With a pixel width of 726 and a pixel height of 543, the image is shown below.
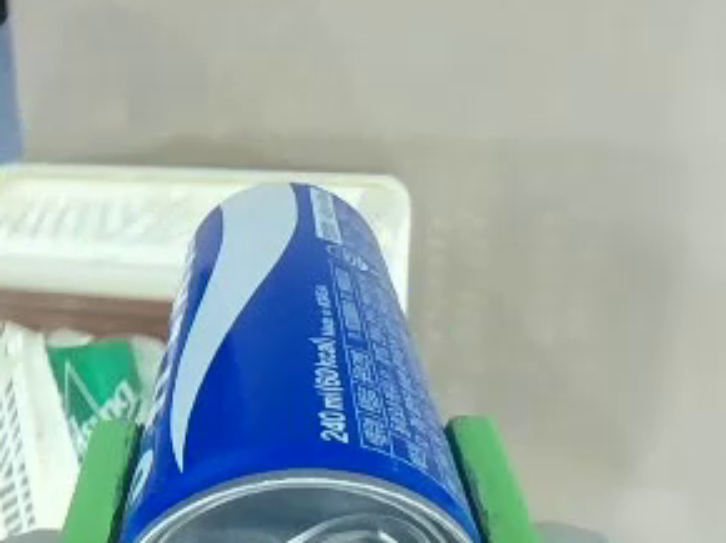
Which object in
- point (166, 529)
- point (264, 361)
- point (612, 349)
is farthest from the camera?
point (612, 349)

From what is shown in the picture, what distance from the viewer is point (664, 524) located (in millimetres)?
553

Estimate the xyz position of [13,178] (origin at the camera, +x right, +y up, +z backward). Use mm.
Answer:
(-201, 53, -497)

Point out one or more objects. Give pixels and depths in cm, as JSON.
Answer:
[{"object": "blue can", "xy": [286, 339], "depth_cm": 13.6}]

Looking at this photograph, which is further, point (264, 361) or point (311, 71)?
point (311, 71)

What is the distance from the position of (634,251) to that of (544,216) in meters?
0.056

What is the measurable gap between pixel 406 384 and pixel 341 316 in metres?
0.017

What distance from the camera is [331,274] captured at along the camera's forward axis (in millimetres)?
162

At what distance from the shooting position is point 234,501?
107mm

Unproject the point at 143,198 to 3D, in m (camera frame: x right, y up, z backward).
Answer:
(-0.115, 0.038, -0.470)

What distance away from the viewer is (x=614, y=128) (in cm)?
47.0

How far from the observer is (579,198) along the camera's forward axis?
487 millimetres

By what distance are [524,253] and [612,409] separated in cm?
11.3

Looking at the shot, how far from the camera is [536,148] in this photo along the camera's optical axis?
47.9cm

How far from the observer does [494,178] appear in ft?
1.602

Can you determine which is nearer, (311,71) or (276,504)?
(276,504)

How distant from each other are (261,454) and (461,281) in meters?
0.410

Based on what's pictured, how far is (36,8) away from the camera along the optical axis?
1.582ft
